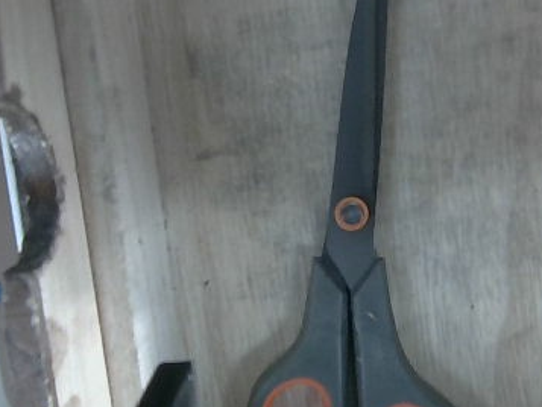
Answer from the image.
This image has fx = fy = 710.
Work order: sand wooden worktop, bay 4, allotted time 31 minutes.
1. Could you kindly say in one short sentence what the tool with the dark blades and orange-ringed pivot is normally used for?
It is normally used for cutting things such as paper, fabric or tape.
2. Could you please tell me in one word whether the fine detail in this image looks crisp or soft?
Soft
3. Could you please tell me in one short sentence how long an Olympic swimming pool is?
An Olympic swimming pool is 50 metres long.
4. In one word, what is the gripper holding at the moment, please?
Nothing
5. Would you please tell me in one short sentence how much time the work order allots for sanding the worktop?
The work order allots 31 minutes.
6. How far is the scissors seen at 354,343 from where the picture was taken? (Unit: cm) Answer in a sentence.
The z-distance from the camera to the scissors seen at 354,343 is 22.1 centimeters.
